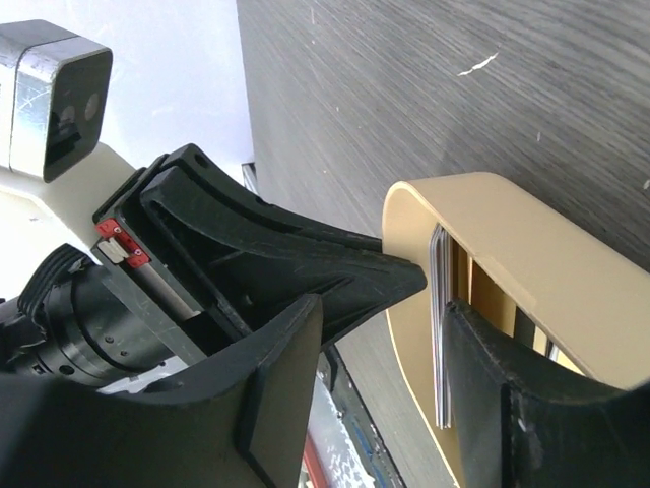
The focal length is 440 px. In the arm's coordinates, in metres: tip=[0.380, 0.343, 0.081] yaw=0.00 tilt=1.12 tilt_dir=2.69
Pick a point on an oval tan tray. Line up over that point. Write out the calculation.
Oval tan tray: at (629, 329)
Spot straight below the gripper: (525, 258)
Error right in the image: about 0.066 m
Error up in the image: about 0.021 m (measured in the arm's xy plane; from this camera angle, the point appears below the landing spot)
Image right, in the arm's axes = (cos(yaw), sin(yaw)) = (cos(0.00), sin(0.00)) = (1.000, 0.000)
Image up, in the arm's axes = (-sin(yaw), cos(yaw)) = (0.000, 1.000)
Move = error right * image right + error up * image up = 0.066 * (1.000, 0.000) + 0.021 * (0.000, 1.000) = (0.066, 0.021) m
Goal = tip + move = (0.380, 0.343) + (0.066, 0.021) = (0.446, 0.364) m
Length of the move = sqrt(0.066^2 + 0.021^2) = 0.069 m
Lined up before the move (within 0.02 m)? 0.069 >= 0.02, so no
